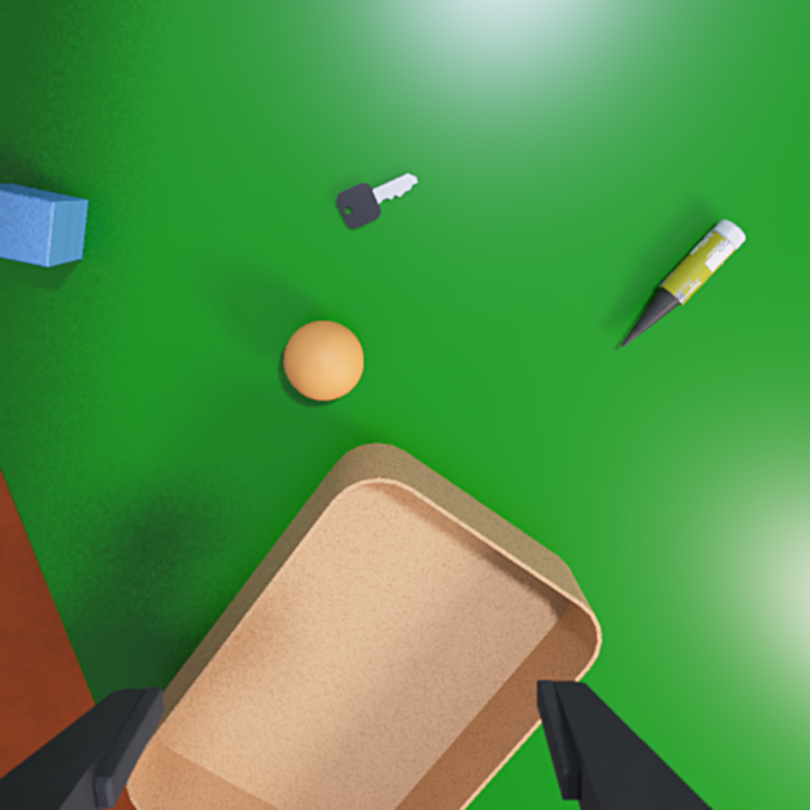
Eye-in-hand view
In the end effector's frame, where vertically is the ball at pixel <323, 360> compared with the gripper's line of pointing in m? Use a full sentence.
To line the gripper up with the ball at pixel <323, 360> in its own frame, it must move 0.002m up.
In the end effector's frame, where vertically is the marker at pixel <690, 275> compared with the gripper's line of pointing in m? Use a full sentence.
To line the gripper up with the marker at pixel <690, 275> in its own frame, it must move 0.044m up.
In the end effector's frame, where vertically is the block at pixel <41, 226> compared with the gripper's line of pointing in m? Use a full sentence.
To line the gripper up with the block at pixel <41, 226> in its own frame, it must move 0.069m up.
